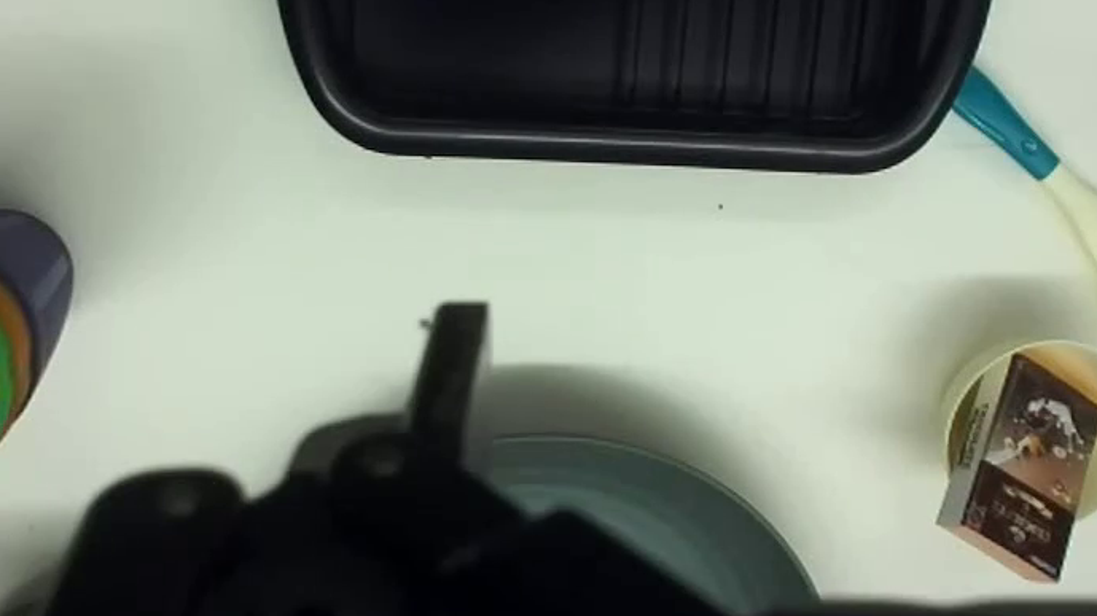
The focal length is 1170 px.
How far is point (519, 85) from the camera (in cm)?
44.5
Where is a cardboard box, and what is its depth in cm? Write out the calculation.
Location: (1034, 419)
Opposite edges: (995, 557), (1051, 361)
Size in the image = sqrt((1051 - 995)**2 + (557 - 361)**2) = 204 px
Actual size ~ 8.3 cm
Depth = focal length * actual size / size in the image = 1170 * 8.3 / 204 = 47.6 cm
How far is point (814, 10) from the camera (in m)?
0.45
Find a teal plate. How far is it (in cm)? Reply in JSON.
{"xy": [679, 519], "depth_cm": 48.2}
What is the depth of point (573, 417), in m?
0.49
